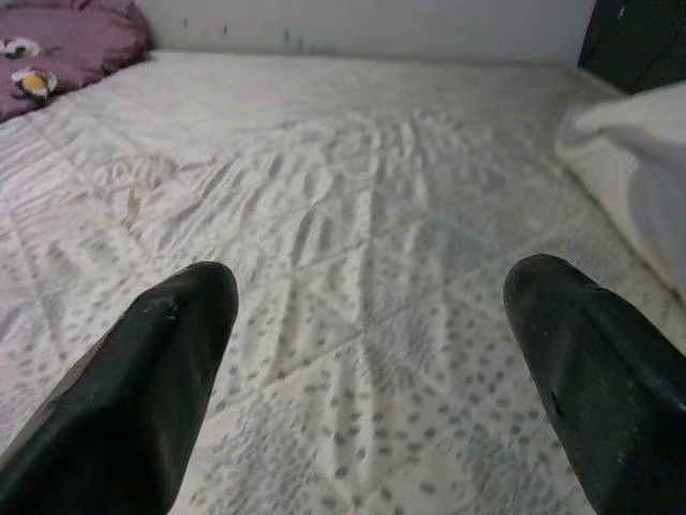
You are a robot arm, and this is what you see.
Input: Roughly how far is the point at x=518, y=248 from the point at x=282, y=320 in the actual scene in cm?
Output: 26.2 centimeters or so.
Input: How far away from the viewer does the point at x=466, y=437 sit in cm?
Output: Estimated at 27.7 centimeters.
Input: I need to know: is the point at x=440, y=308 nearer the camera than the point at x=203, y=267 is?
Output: no
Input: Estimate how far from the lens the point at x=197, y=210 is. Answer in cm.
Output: Approximately 50.9 centimeters.
